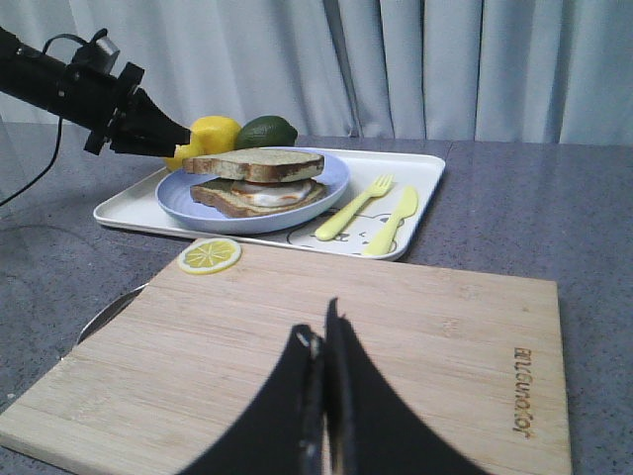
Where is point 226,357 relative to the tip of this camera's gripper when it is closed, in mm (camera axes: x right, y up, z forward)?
(-62, -58, 218)

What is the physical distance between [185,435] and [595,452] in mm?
229

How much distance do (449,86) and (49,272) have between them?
1.817ft

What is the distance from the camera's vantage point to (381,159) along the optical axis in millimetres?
665

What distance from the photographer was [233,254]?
17.62 inches

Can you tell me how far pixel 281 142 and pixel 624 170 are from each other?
1.400 ft

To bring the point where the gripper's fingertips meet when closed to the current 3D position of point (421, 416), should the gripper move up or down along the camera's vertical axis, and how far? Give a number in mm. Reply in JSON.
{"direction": "down", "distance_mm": 76}

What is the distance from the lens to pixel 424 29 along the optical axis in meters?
0.674

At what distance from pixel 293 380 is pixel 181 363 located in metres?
0.271

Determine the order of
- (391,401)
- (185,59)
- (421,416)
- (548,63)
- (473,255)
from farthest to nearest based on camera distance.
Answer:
(185,59) → (548,63) → (473,255) → (421,416) → (391,401)

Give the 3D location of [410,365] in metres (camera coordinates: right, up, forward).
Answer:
(0.063, -0.090, 0.314)

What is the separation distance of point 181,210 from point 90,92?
15.4 cm

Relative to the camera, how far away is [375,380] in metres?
0.085

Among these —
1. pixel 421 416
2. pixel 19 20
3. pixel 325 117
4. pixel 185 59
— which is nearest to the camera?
pixel 421 416

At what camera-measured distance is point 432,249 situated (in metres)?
0.468

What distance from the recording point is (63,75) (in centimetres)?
50.8

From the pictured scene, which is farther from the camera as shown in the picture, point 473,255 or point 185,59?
point 185,59

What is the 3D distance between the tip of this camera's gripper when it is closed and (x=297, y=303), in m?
0.267

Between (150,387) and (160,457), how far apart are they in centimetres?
5.6

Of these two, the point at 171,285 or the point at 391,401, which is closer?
the point at 391,401

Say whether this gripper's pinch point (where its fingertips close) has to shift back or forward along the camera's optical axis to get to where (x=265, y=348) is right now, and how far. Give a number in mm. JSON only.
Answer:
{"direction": "forward", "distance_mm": 223}

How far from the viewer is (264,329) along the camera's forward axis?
0.359m

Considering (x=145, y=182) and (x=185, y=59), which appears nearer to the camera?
(x=145, y=182)

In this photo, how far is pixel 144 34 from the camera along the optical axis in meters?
0.835

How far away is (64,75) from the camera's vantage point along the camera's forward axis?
0.508 m

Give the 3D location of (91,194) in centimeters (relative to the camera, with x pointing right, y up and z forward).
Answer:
(-29.4, 4.2, 65.0)

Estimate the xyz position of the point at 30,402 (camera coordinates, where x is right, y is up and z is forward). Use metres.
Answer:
(-0.181, -0.112, 0.314)
